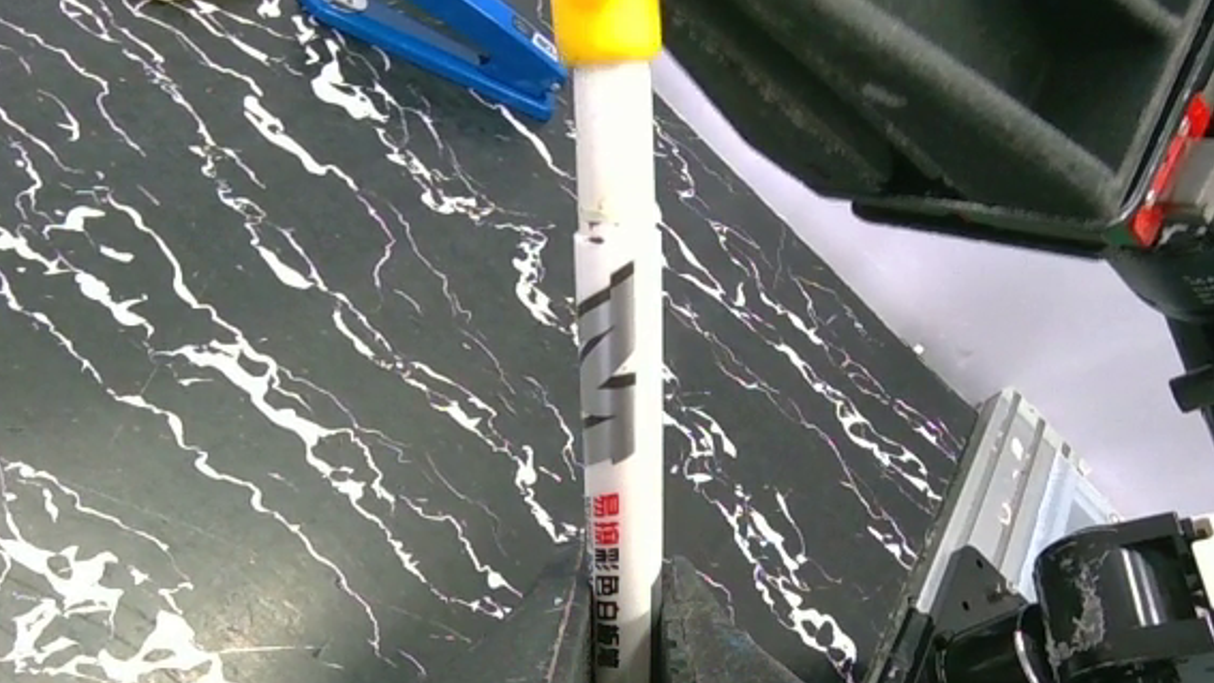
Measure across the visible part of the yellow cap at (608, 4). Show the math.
Actual size ~ 1.1 cm
Edge pixels: (553, 8), (658, 1)
Size in pixels = sqrt((658 - 553)**2 + (8 - 1)**2) = 105 px
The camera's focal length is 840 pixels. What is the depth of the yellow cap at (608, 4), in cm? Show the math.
Depth = focal length * actual size / size in pixels = 840 * 1.1 / 105 = 8.8 cm
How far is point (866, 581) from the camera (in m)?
0.47
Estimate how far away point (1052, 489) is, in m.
0.63
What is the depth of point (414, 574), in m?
0.34
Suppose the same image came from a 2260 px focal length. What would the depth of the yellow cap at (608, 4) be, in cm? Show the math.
Depth = focal length * actual size / size in pixels = 2260 * 1.1 / 105 = 23.7 cm
